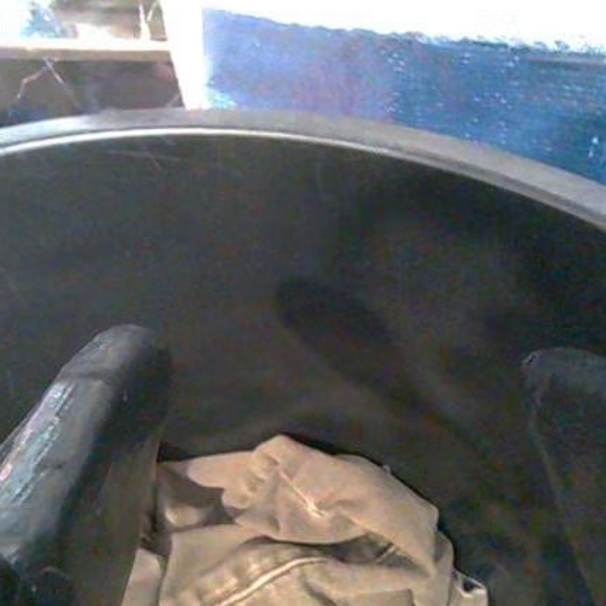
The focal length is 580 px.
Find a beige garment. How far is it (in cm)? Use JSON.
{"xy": [293, 561], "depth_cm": 20.8}
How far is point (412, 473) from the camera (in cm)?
22.4
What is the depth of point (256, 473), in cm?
23.8
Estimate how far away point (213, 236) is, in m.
0.169
